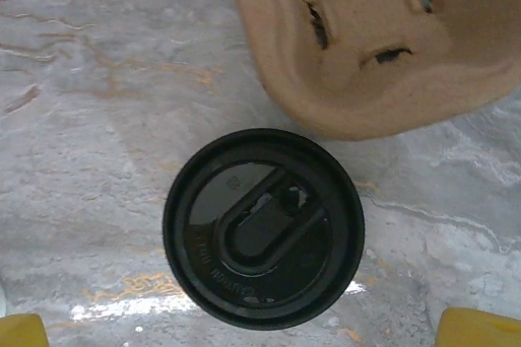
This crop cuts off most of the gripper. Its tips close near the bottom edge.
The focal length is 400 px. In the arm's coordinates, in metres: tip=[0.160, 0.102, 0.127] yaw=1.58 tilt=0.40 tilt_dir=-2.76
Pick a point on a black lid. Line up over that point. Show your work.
Black lid: at (264, 226)
Going straight down, the gripper lands at: (267, 255)
Offset right in the picture ≈ -0.001 m
Offset up in the picture ≈ 0.011 m
Picture right, in the arm's axes = (cos(yaw), sin(yaw)) = (cos(1.58), sin(1.58)) = (-0.009, 1.000)
Picture up, in the arm's axes = (-sin(yaw), cos(yaw)) = (-1.000, -0.009)
Move = offset right × picture right + offset up × picture up = -0.001 × (-0.009, 1.000) + 0.011 × (-1.000, -0.009) = (-0.011, -0.001) m
Goal = tip + move = (0.160, 0.102) + (-0.011, -0.001) = (0.149, 0.101) m
Distance to move = √((-0.011)² + (-0.001)²) = 0.011 m
Lined up already (within 0.02 m)? 0.011 < 0.02, so yes
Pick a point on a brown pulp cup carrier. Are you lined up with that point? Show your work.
Brown pulp cup carrier: at (380, 38)
Going straight down, the gripper lands at: (267, 255)
Offset right in the picture ≈ 0.049 m
Offset up in the picture ≈ 0.091 m
Picture right, in the arm's axes = (cos(yaw), sin(yaw)) = (cos(1.58), sin(1.58)) = (-0.009, 1.000)
Picture up, in the arm's axes = (-sin(yaw), cos(yaw)) = (-1.000, -0.009)
Move = offset right × picture right + offset up × picture up = 0.049 × (-0.009, 1.000) + 0.091 × (-1.000, -0.009) = (-0.091, 0.048) m
Goal = tip + move = (0.160, 0.102) + (-0.091, 0.048) = (0.069, 0.150) m
Distance to move = √((-0.091)² + 0.048²) = 0.103 m
Lined up (within 0.02 m)? 0.103 ≥ 0.02, so no
